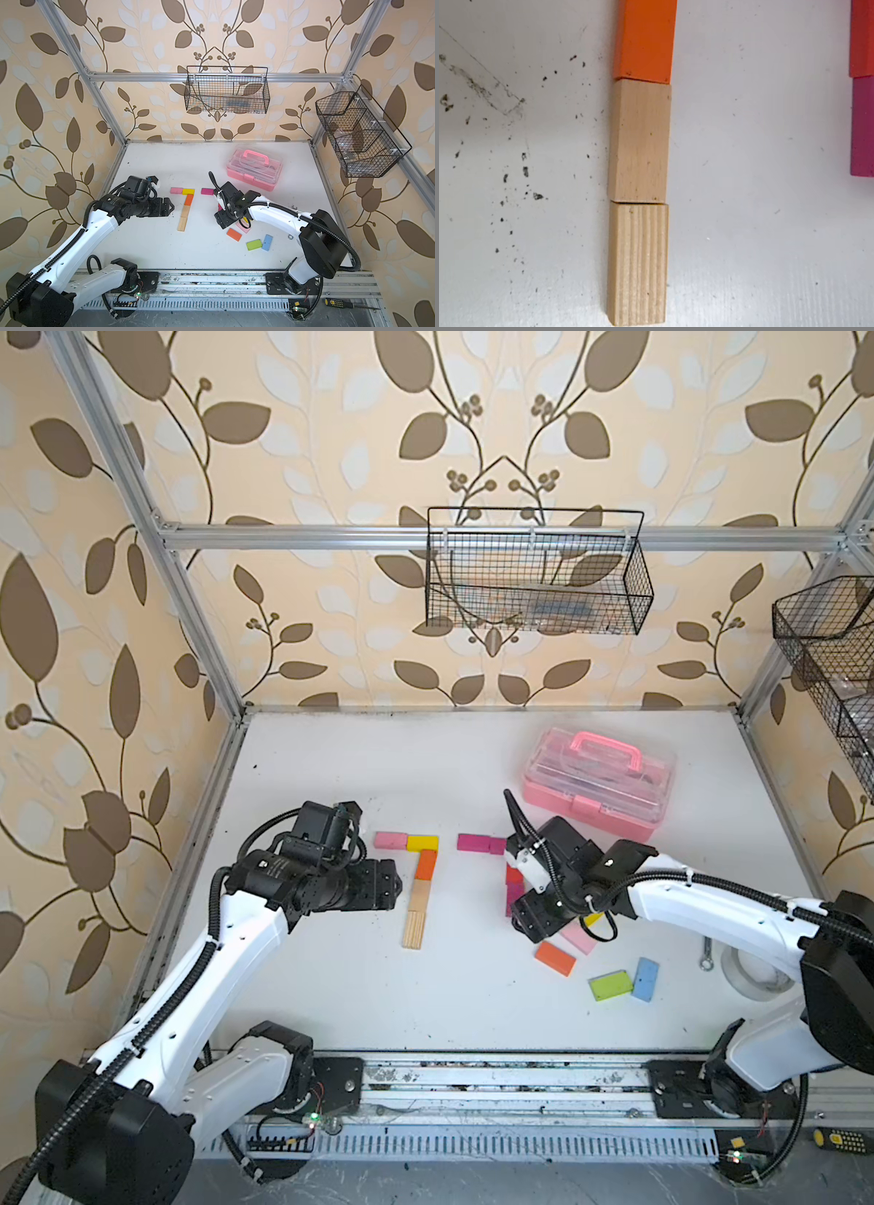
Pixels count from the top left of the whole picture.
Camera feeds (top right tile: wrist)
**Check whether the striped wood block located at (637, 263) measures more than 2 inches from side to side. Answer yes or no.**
No.

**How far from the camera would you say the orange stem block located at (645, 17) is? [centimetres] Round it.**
22 centimetres.

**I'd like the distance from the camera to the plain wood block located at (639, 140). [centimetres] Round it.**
22 centimetres.

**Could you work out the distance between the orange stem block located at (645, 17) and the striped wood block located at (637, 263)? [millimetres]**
119 millimetres.

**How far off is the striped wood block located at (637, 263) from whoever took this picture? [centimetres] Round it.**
23 centimetres.

